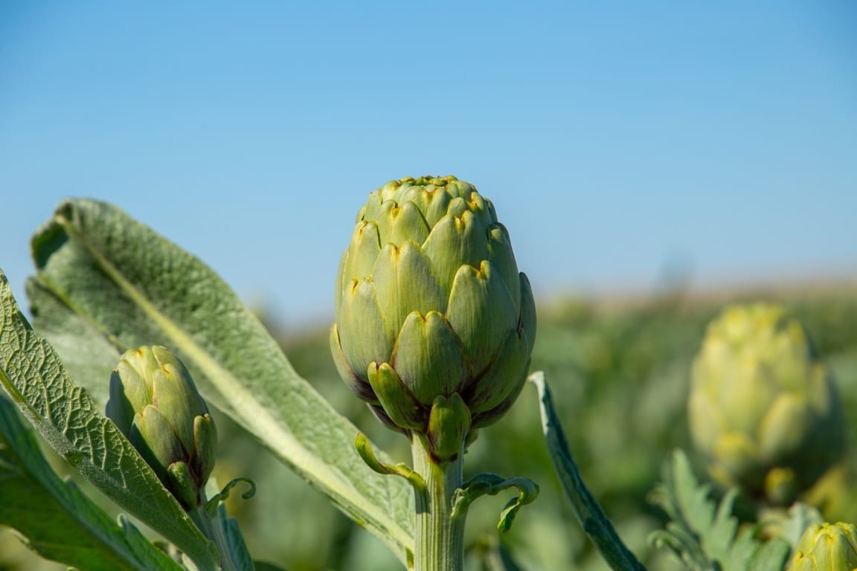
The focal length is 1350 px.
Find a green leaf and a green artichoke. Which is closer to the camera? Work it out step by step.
Green leaf: at (213, 348), depth ~ 60.4 cm
Green artichoke: at (433, 312), depth ~ 48.2 cm
Comparison: 48.2 < 60.4
Closer: green artichoke
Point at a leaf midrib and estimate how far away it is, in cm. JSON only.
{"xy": [242, 400], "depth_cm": 59.5}
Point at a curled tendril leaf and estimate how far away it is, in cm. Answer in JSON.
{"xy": [492, 490], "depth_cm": 49.6}
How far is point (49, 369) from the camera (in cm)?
47.5
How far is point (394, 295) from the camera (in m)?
0.484
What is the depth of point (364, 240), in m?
0.500
